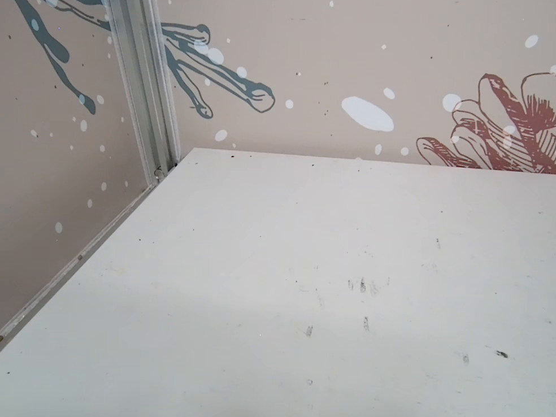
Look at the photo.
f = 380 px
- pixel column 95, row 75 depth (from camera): 42.7 cm
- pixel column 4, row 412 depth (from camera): 21.0 cm
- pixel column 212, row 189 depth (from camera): 42.4 cm
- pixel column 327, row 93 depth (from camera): 46.9 cm
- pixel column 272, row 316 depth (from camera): 26.6 cm
